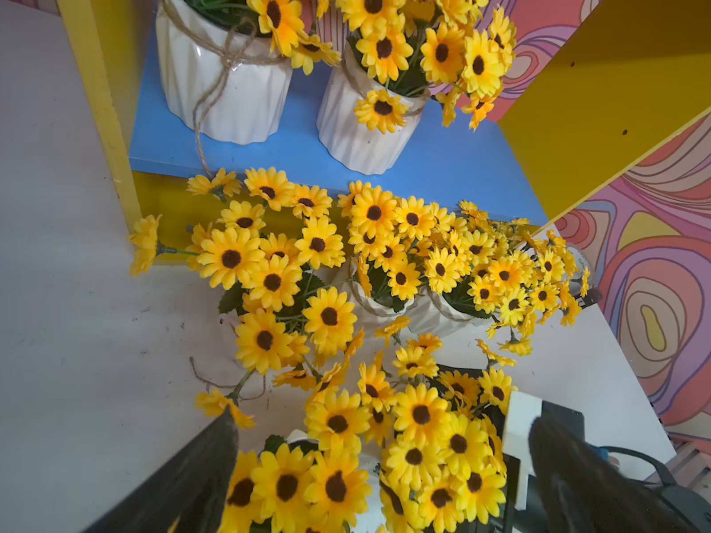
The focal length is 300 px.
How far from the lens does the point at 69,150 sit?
0.347 metres

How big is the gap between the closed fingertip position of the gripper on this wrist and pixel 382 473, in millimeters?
118

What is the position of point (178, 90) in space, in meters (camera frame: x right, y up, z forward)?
(-0.123, 0.116, 0.220)

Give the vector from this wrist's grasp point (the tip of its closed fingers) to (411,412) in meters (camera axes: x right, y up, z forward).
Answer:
(0.027, -0.038, 0.093)

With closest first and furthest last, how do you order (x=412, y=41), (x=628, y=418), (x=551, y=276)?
1. (x=412, y=41)
2. (x=551, y=276)
3. (x=628, y=418)

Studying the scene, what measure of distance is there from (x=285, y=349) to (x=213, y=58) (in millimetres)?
180

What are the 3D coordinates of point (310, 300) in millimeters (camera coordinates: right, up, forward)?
(-28, -21, 201)

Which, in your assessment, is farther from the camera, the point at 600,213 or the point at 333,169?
the point at 600,213

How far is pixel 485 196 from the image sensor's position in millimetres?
374

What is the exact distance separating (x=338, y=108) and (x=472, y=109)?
11.3 cm

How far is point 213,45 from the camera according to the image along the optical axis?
0.193 m

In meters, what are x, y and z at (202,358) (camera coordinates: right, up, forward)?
(-0.145, -0.083, 0.303)

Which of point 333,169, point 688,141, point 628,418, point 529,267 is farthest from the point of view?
point 688,141

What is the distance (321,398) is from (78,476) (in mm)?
194

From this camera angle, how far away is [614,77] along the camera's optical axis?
13.53 inches

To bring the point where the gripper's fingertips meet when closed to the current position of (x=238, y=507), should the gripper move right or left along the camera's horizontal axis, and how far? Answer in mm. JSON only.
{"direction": "left", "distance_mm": 68}

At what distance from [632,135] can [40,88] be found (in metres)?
0.687

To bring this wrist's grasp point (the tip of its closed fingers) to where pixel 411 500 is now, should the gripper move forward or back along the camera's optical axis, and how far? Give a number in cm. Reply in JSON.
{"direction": "forward", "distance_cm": 8.1}

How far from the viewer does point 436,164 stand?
364 mm

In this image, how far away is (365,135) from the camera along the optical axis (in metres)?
0.261

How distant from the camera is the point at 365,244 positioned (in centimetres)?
26.6

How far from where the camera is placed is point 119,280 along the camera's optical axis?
1.011 ft

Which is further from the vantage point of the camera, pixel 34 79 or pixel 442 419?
pixel 34 79

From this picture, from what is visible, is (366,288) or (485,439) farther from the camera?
(366,288)

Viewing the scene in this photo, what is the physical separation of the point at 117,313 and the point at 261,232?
0.535ft

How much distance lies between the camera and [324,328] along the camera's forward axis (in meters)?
0.199

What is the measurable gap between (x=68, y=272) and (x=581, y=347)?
29.36 inches
